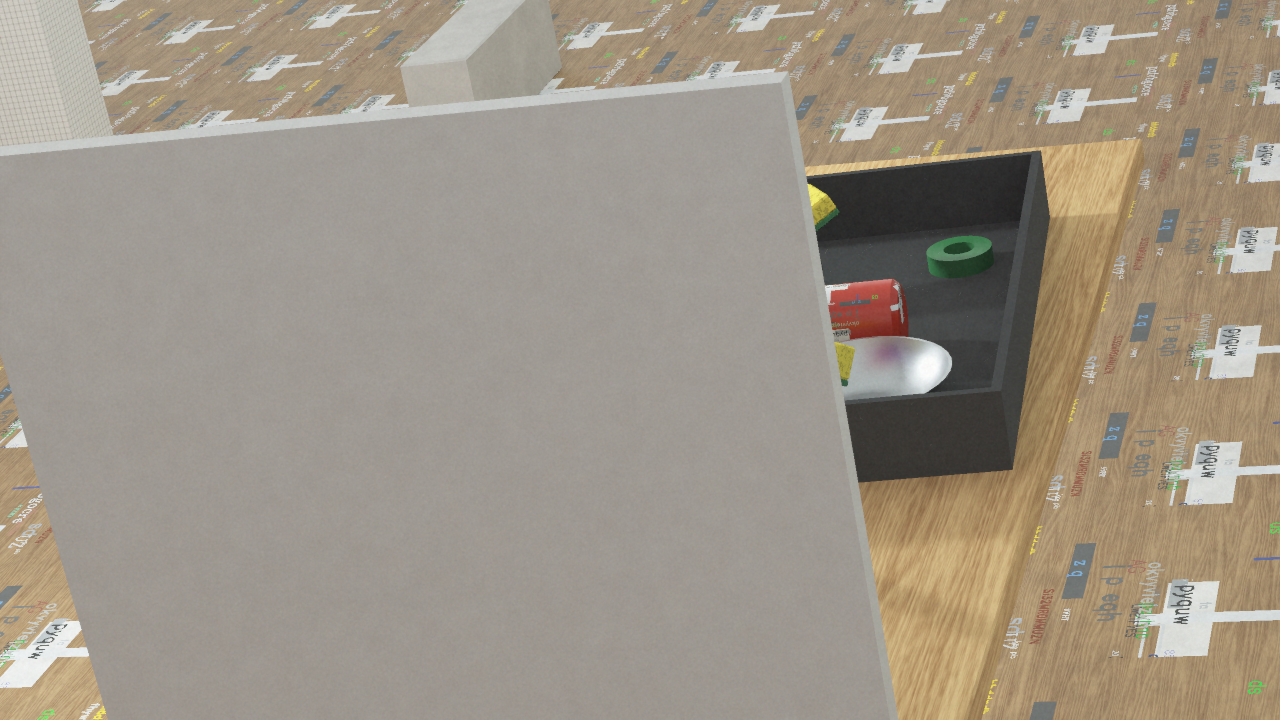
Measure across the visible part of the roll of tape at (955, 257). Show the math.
Actual span ≈ 6.5 cm
Opposite edges: (928, 262), (992, 251)
Span in the image = √((992 − 928)² + (262 − 251)²) = 65 px
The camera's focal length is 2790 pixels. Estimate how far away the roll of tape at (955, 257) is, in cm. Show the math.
Depth = focal length × actual span ÷ span in the image = 2790 × 6.5 ÷ 65 = 279.0 cm
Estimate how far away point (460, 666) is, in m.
1.829
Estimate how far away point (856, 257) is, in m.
2.915
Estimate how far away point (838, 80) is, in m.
5.699
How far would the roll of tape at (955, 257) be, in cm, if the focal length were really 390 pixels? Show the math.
Depth = focal length × actual span ÷ span in the image = 390 × 6.5 ÷ 65 = 39.0 cm
